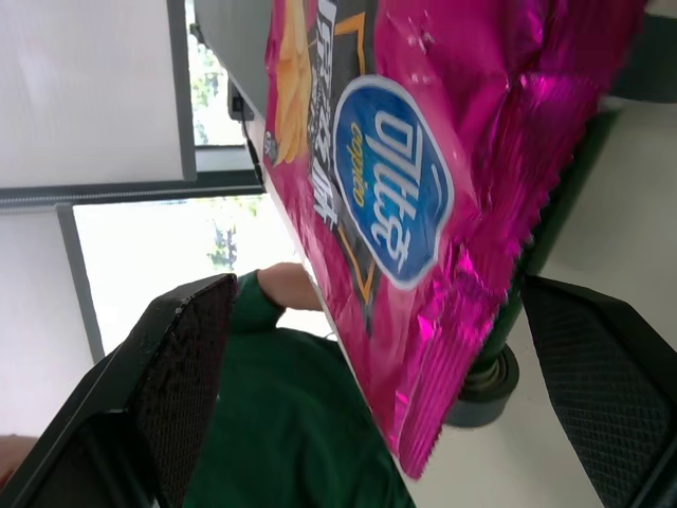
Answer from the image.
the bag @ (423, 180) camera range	8.6 centimeters
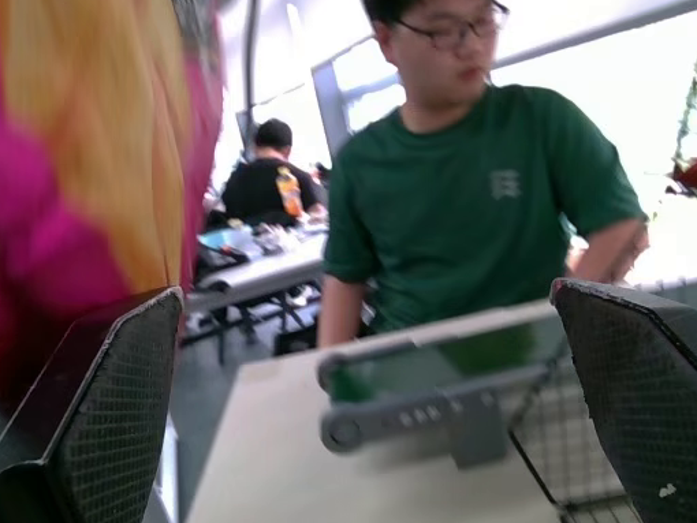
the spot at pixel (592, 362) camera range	9.6 centimeters
